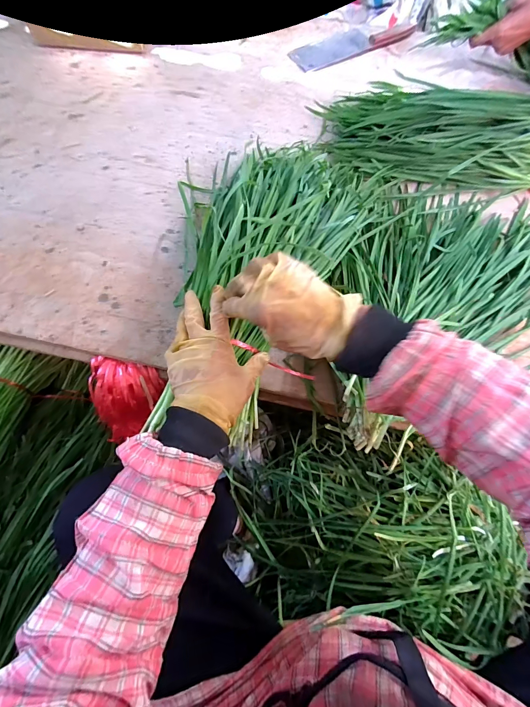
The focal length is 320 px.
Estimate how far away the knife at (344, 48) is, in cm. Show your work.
Opposite edges: (296, 66), (415, 24)
Actual size parallel to the image plane: about 27.8 cm
Apparent size = sqrt((415 - 296)^2 + (66 - 24)^2) = 126 px
Distance = focal length * actual size / apparent size = 320 * 27.8 / 126 = 70.6 cm
